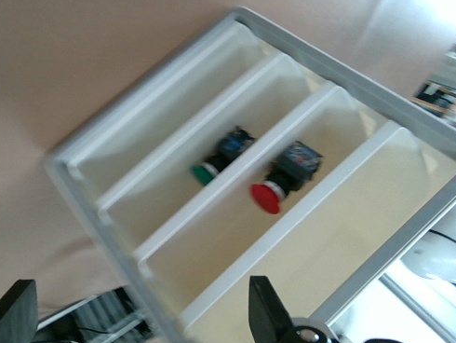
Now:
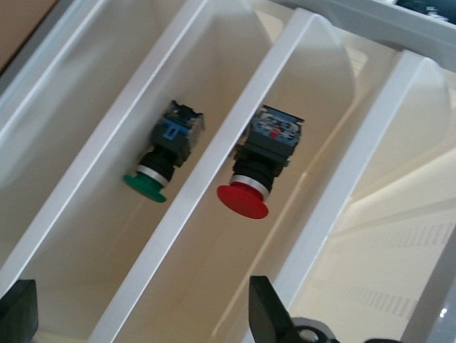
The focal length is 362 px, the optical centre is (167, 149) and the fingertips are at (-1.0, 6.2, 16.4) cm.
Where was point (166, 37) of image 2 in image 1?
[240, 82]
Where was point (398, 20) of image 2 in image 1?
[388, 99]
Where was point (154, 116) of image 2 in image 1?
[221, 132]
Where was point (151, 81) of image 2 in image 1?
[222, 108]
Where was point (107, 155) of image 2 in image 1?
[183, 147]
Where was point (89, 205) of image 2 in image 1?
[164, 177]
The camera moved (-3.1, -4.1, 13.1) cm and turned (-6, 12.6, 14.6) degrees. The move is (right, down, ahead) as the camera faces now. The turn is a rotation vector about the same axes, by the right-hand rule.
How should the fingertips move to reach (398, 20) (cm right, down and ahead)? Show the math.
Match in image 1: (388, 99)
Lens distortion: small
Corrected for the turn = (388, 99) rotated by (6, -12.6, -14.6) degrees = (273, 26)
Disparity in x = 273 - 398 = -125 px
Pixels from centre = 273 - 167 = 106 px
Depth = (focal length · move right - pixels from centre · move ahead) / disparity = (362 · (-3.1) - 106 · 13.1) / (-125) = (-1122.2 - 1388.6) / (-125) = -2510.8 / (-125) = 20.1 cm
Right of the camera ≈ 13.0 cm
Down from the camera ≈ -7.3 cm
From the fingertips = (right, down, depth) - fingertips = (13.0, -7.3, 20.1) - (-1.0, 6.2, 16.4) = (14.0, -13.5, 3.7) cm
Between the fingers? no
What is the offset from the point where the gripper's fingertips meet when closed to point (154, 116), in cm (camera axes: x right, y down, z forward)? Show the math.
Match in image 1: (221, 132)
Lens distortion: small
Corrected for the turn = (221, 132) rotated by (6, -12.6, -14.6) degrees = (131, 91)
Disparity in y = 91 - 116 = -25 px
Pixels from centre = 91 - 149 = -58 px
Depth = (focal length · move down - pixels from centre · move ahead) / disparity = (362 · (-4.1) - (-58) · 13.1) / (-25) = (-1484.2 - (-759.8)) / (-25) = -724.4 / (-25) = 29.0 cm
Right of the camera = (x - centre x) · depth / focal length = (154 - 167) · 29.0 / 362 = -1.0 cm
Down from the camera = (y - centre y) · depth / focal length = (116 - 149) · 29.0 / 362 = -2.6 cm
From the fingertips = (right, down, depth) - fingertips = (-1.0, -2.6, 29.0) - (-1.0, 6.2, 16.4) = (0.0, -8.8, 12.6) cm
Between the fingers? no
